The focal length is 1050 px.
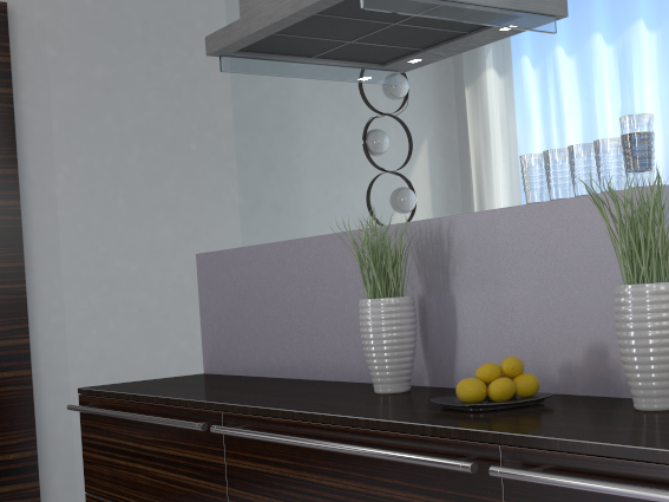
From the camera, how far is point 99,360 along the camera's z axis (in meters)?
4.99

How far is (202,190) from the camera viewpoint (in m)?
5.33

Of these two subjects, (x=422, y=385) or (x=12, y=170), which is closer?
(x=422, y=385)

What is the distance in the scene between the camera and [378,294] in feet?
8.78

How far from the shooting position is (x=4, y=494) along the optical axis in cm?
465

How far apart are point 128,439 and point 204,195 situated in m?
2.18

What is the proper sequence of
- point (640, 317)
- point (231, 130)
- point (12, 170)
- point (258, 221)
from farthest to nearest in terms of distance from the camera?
point (258, 221)
point (231, 130)
point (12, 170)
point (640, 317)

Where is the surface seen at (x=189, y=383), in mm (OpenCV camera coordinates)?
(-479, 440, 3524)

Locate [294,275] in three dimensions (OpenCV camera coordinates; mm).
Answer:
(-126, 80, 3364)

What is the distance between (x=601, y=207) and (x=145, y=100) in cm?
349

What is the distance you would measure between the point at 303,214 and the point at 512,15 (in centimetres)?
328

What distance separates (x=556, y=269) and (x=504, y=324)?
23 cm

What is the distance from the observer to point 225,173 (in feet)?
17.7

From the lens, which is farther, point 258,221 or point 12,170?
point 258,221

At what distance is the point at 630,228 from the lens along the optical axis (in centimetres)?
196

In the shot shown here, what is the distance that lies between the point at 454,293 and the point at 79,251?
8.96ft

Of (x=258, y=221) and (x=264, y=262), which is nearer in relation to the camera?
(x=264, y=262)

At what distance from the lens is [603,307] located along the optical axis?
2.25 metres

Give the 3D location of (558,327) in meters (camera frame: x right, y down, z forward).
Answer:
(0.52, 0.18, 2.37)

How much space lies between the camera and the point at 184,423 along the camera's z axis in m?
2.85

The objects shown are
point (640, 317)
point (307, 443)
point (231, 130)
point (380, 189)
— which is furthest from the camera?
point (380, 189)

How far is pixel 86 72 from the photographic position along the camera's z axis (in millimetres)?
5055

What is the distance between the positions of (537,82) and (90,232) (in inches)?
118
